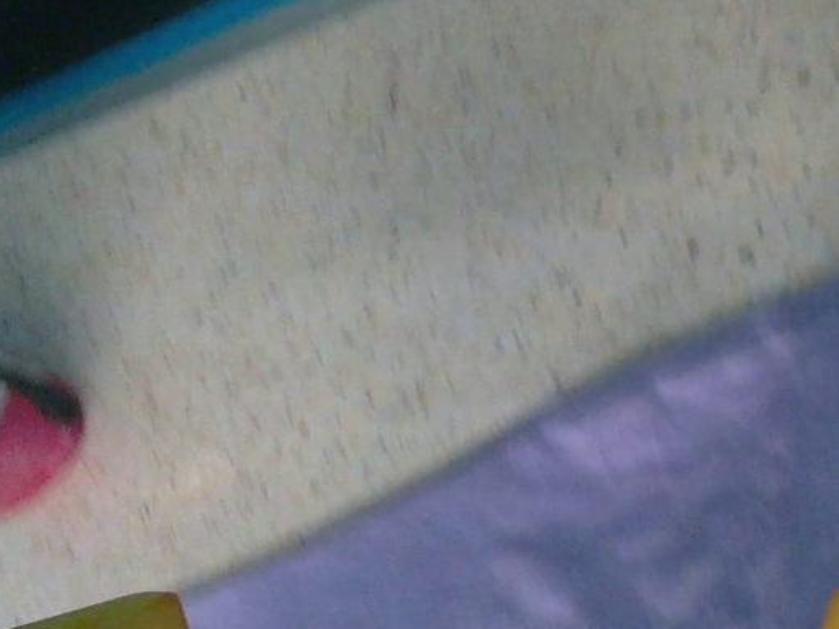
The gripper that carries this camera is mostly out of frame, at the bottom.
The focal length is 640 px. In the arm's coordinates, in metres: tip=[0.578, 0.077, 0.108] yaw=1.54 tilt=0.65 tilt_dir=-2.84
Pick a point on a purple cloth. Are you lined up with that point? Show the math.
Purple cloth: at (598, 597)
Spot straight below the gripper: (579, 555)
Error right in the image ≈ 0.005 m
Error up in the image ≈ -0.012 m
Image right, in the arm's axes = (cos(yaw), sin(yaw)) = (cos(1.54), sin(1.54)) = (0.031, 1.000)
Image up, in the arm's axes = (-sin(yaw), cos(yaw)) = (-1.000, 0.031)
Move = error right × image right + error up × image up = 0.005 × (0.031, 1.000) + (-0.012) × (-1.000, 0.031) = (0.012, 0.005) m
Goal = tip + move = (0.578, 0.077) + (0.012, 0.005) = (0.590, 0.082) m
Distance to move = √(0.012² + 0.005²) = 0.013 m
Lined up (within 0.02 m)? 0.013 < 0.02, so yes
